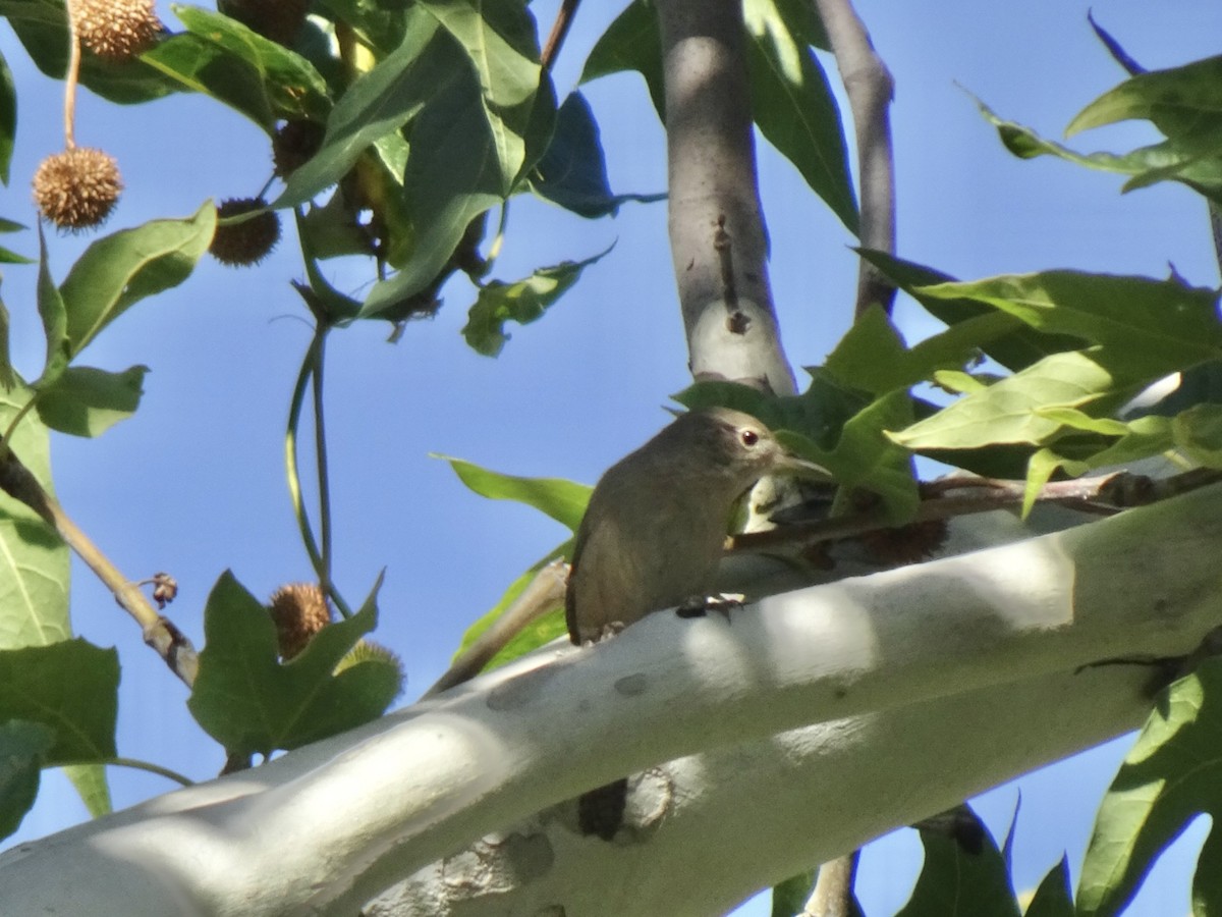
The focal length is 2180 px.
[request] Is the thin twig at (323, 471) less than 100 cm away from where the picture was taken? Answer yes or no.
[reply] yes
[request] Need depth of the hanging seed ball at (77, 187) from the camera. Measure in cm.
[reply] 66.2 cm from the camera.
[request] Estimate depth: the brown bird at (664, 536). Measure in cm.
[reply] Looks like 56.0 cm.
